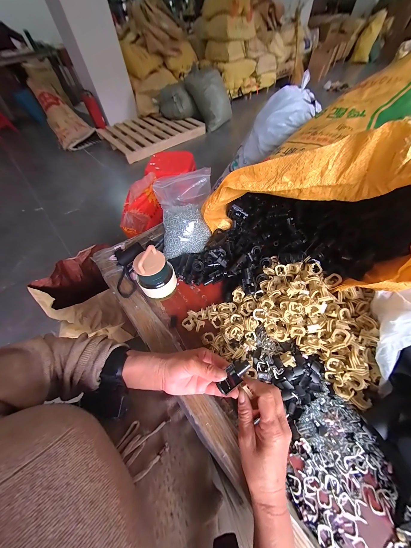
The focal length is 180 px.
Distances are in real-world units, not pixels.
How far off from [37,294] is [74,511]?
0.664 m

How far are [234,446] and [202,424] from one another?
5.4 centimetres

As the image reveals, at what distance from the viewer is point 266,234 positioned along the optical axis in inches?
17.67

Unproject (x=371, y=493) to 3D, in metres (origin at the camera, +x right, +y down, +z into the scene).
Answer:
(0.231, 0.304, 0.243)

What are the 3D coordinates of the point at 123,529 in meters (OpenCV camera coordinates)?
(-0.070, 0.217, 0.149)

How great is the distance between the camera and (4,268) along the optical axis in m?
1.419

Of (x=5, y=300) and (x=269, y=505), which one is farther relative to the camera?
(x=5, y=300)

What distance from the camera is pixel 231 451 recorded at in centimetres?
26.0

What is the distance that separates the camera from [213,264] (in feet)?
1.449

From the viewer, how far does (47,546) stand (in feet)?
0.410

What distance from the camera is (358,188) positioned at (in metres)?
0.262

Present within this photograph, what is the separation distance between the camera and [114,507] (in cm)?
15.6

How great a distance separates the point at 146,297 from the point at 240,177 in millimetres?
318

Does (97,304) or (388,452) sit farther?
(97,304)

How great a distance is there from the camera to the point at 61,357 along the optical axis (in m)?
0.266

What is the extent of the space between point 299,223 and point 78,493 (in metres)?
0.569

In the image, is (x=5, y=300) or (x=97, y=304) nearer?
(x=97, y=304)

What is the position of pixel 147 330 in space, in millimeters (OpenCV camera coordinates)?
(-118, 115, 359)

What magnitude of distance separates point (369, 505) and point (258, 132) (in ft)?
3.895

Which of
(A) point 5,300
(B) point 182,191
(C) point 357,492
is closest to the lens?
(C) point 357,492

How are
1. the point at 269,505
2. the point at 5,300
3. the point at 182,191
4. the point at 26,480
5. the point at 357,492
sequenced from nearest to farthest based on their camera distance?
the point at 26,480 → the point at 269,505 → the point at 357,492 → the point at 182,191 → the point at 5,300

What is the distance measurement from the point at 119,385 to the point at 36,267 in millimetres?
1756

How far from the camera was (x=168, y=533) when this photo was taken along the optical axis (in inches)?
7.96
